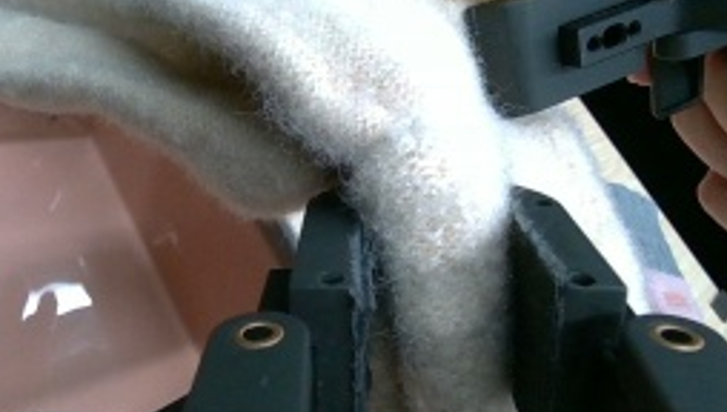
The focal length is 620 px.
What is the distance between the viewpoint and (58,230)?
0.906 ft

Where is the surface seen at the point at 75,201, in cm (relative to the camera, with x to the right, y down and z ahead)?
(-13.2, -0.2, 28.7)

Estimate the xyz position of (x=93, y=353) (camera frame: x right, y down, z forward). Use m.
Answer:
(-0.111, 0.061, 0.258)

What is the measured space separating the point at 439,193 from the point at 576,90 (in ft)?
0.19

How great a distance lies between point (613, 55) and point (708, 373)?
8.2 cm

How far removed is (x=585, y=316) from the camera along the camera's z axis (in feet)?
0.24

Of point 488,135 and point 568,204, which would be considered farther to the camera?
point 568,204

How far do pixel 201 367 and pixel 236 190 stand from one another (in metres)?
0.04

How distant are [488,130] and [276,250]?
0.500 ft

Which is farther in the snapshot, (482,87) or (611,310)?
(482,87)

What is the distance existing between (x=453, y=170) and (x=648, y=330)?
0.109 ft

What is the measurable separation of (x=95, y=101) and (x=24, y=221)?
0.683ft

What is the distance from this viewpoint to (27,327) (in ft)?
0.82

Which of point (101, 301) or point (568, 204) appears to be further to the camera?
point (101, 301)

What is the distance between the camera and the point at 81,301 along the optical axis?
0.871 ft

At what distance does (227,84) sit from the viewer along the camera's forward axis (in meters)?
0.10

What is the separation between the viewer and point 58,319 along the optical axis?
257mm

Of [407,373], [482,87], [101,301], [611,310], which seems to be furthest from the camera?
[101,301]

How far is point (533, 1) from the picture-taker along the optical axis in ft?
0.37

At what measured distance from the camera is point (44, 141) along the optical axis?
29.3 cm

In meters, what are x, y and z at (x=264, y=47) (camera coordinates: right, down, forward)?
(-0.014, -0.022, 0.086)

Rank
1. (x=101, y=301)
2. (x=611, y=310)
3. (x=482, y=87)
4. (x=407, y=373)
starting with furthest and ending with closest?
(x=101, y=301), (x=482, y=87), (x=407, y=373), (x=611, y=310)

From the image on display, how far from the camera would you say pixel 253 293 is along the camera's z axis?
0.25m
